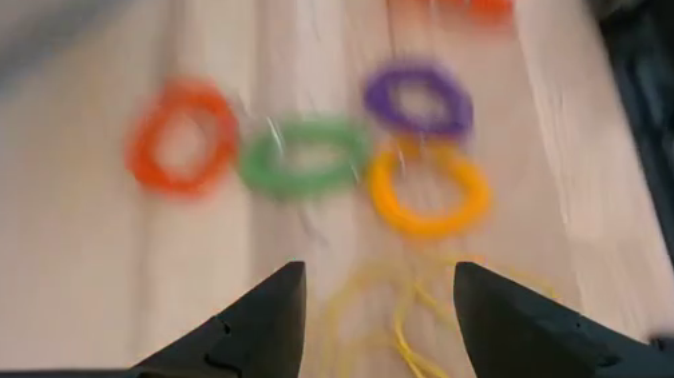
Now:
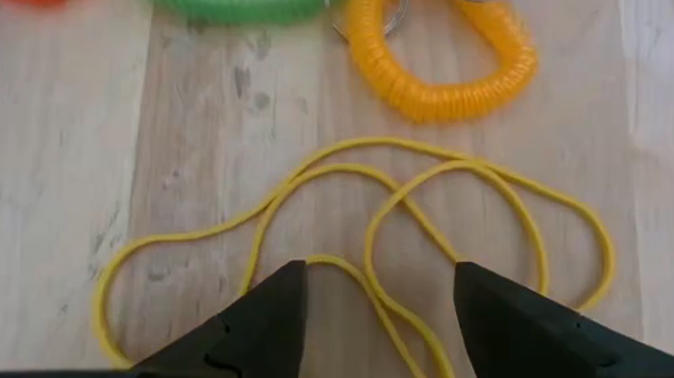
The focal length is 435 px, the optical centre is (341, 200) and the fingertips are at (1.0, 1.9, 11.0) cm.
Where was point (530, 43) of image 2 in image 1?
[487, 182]
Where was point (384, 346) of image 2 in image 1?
out of view
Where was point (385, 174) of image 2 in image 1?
[405, 277]
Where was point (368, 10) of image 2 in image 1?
[381, 174]
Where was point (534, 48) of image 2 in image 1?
[491, 185]
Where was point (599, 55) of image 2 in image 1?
[537, 178]
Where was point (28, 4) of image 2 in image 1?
[179, 197]
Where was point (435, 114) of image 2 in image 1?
[432, 233]
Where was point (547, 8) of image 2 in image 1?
[498, 155]
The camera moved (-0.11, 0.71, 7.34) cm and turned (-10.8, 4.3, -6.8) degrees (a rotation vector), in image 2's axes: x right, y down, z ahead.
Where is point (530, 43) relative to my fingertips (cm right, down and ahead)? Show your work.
Same point in image 1: (487, 182)
Lens distortion: small
With the camera's turn undone = (487, 182) rotated by (10.8, -4.3, 6.8) degrees = (460, 115)
Shift in y = 115 - 43 = 72 px
Pixels from centre = 115 - 200 = -85 px
Depth = (focal length * move down - pixels from centre * move ahead) / shift = (435 * 0.71 - (-85) * 7.34) / 72 = (308.85 - (-623.9)) / 72 = 932.75 / 72 = 13.0 cm
Right of the camera = (x - centre x) * depth / focal length = (530 - 341) * 13.0 / 435 = 5.6 cm
Down from the camera = (y - centre y) * depth / focal length = (43 - 200) * 13.0 / 435 = -4.7 cm
Offset = (right, down, depth) - fingertips = (5.6, -4.7, 13.0) - (1.0, 1.9, 11.0) = (4.6, -6.6, 2.0) cm
Between the fingers? no
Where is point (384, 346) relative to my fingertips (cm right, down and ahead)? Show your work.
Same point in image 1: out of view, so can't triangulate
Depth ≈ 11.6 cm
Right of the camera = (x - centre x) * depth / focal length = (384 - 341) * 11.6 / 435 = 1.1 cm
Down from the camera = (y - centre y) * depth / focal length = (346 - 200) * 11.6 / 435 = 3.9 cm
Offset = (right, down, depth) - fingertips = (1.1, 3.9, 11.6) - (1.0, 1.9, 11.0) = (0.1, 2.0, 0.6) cm
Between the fingers? no
